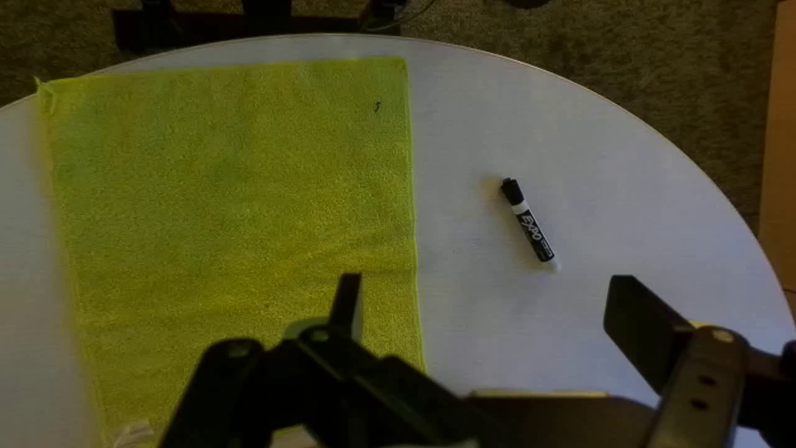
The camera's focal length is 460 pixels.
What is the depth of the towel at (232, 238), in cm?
41.8
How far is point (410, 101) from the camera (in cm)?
44.9
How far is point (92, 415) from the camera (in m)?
0.43
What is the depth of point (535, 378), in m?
0.54
